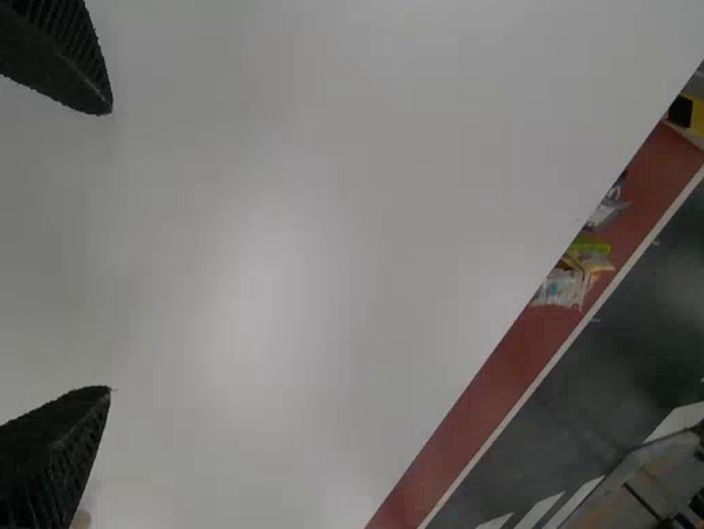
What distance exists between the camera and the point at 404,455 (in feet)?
2.014

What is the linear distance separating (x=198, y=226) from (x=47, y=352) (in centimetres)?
10.8

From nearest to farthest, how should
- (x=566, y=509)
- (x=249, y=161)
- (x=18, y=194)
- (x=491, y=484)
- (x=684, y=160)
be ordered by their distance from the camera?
(x=18, y=194) < (x=249, y=161) < (x=684, y=160) < (x=491, y=484) < (x=566, y=509)

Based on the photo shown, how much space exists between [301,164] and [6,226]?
149 millimetres

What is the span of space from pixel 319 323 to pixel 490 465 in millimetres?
3652

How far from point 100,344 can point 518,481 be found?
453.1 cm

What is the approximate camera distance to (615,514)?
7.652 m

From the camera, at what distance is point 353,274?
38.3 cm

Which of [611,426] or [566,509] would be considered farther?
[566,509]

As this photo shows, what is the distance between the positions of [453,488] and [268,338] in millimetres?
3506

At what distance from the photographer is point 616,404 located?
4.486 meters

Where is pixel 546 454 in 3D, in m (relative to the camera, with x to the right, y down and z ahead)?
(1.498, 1.460, 4.256)

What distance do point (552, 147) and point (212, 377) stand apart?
30.4 centimetres

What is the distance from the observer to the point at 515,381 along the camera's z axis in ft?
9.824

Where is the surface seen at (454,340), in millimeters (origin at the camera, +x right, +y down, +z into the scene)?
(97, 71, 517)

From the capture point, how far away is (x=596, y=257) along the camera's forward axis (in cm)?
197.2

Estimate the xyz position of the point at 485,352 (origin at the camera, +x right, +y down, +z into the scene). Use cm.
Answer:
(13.6, 9.0, 56.3)

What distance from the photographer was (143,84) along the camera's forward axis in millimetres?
228

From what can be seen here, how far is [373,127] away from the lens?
1.027 feet

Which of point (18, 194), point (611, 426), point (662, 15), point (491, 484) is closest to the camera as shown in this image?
point (18, 194)

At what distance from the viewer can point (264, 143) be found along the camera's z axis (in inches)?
11.02

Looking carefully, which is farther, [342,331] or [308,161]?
[342,331]

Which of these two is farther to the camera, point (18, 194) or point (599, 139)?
point (599, 139)
